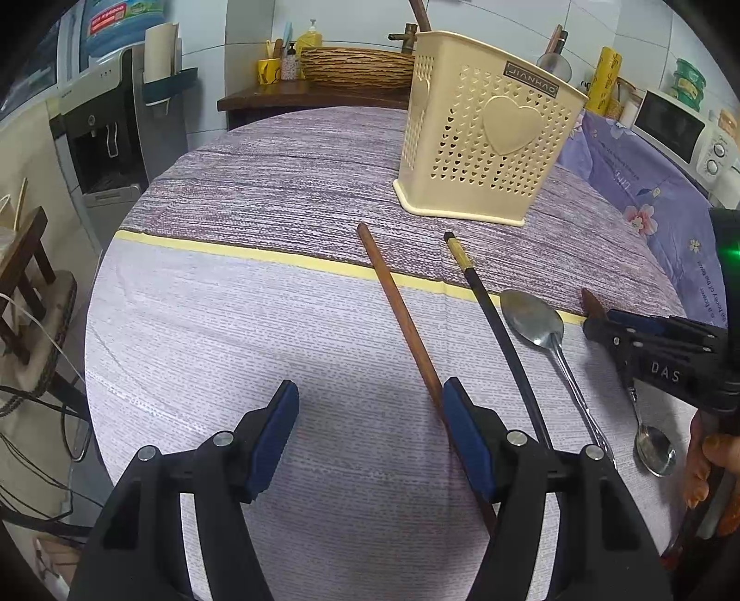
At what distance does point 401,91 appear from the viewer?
672 mm

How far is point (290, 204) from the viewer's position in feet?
0.718

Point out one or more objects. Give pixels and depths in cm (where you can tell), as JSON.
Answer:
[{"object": "raised heart", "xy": [512, 125], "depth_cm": 16.1}, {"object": "brown wooden chopstick", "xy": [400, 315], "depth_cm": 16.1}, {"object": "gold band", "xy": [459, 253]}, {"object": "all-metal spoon", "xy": [536, 319], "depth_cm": 16.1}]

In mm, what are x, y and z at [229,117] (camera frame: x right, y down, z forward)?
(-439, -601, 650)

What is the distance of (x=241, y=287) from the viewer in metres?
0.160

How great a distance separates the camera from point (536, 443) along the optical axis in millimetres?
69

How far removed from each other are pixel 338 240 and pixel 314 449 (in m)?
0.139

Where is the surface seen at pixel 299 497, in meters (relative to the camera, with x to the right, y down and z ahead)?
(-0.030, 0.078, 0.097)

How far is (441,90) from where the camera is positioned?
14.3cm

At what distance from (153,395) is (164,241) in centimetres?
12.9

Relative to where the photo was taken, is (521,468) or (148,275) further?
(148,275)

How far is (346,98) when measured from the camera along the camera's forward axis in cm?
58.8

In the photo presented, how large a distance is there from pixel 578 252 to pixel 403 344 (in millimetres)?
248

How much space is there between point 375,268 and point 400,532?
5.91 inches

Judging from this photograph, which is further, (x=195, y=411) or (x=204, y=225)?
(x=204, y=225)

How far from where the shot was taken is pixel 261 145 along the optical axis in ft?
0.971

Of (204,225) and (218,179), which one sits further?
(218,179)

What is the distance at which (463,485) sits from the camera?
10.7cm
